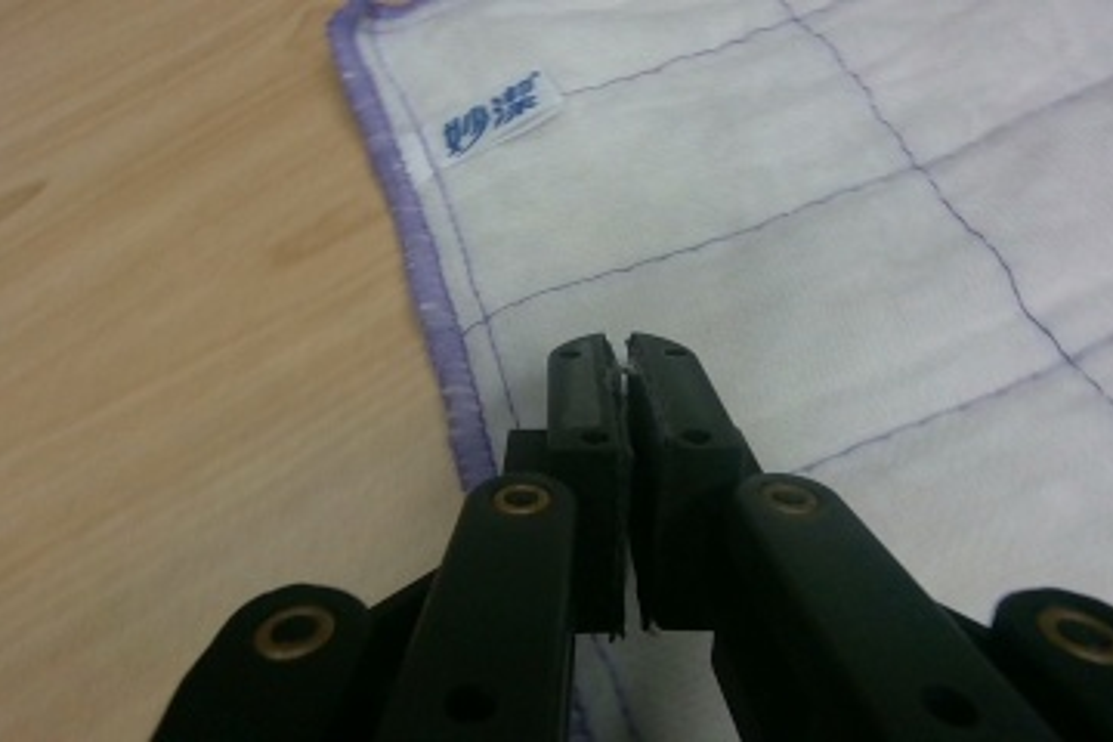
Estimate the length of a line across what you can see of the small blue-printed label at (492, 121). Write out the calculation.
Actual size ≈ 3.0 cm
Endpoints: (436, 154), (554, 86)
Size in the image = sqrt((554 - 436)^2 + (154 - 86)^2) = 136 px
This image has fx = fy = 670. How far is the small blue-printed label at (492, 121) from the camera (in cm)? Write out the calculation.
Distance from the camera = focal length * actual size / size in the image = 670 * 3.0 / 136 = 14.8 cm
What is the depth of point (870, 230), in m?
0.125
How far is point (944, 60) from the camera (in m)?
0.141
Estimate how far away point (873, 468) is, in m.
0.107
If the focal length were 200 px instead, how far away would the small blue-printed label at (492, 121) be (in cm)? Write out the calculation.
Distance from the camera = focal length * actual size / size in the image = 200 * 3.0 / 136 = 4.4 cm
